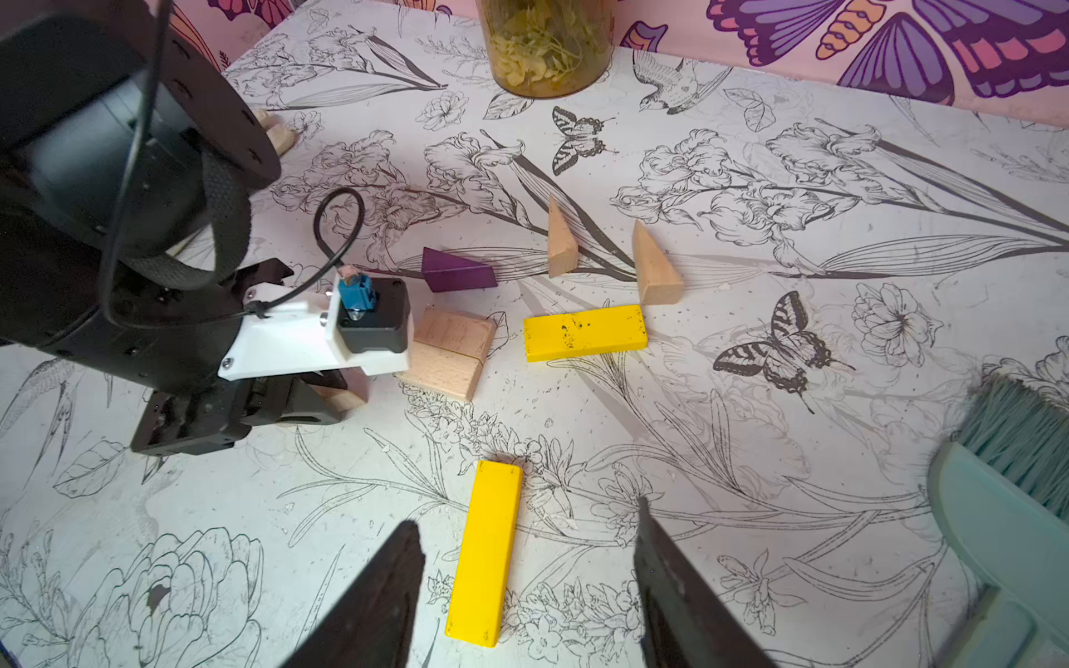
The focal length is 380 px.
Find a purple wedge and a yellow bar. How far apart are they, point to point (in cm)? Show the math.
Purple wedge: at (454, 271), depth ~ 30.4 cm
Yellow bar: at (583, 333), depth ~ 28.3 cm
Gap in the image plane ~ 11.1 cm
Depth gap = 30.4 - 28.3 = 2.1 cm
Distance = sqrt(gap in the image plane**2 + depth gap**2) = sqrt(11.1**2 + 2.1**2) = 11.3 cm
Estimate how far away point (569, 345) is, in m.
0.280
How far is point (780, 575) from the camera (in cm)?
22.0
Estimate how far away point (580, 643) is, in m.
0.218
